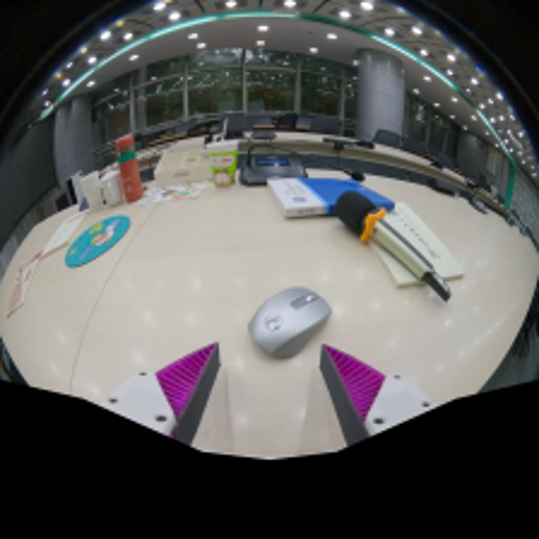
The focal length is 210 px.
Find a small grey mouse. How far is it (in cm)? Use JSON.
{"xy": [289, 316], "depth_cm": 20.9}
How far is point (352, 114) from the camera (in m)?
4.336
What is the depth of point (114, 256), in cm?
33.5
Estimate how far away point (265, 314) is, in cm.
21.2
